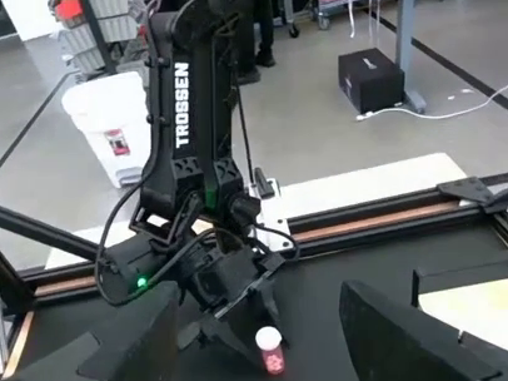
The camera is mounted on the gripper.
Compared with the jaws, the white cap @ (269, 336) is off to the right.
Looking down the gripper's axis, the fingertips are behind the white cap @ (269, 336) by 28.0 centimetres.
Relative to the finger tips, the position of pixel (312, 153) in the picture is higher.
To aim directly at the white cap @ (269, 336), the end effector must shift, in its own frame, down.
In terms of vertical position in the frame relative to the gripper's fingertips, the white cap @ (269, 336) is further down.
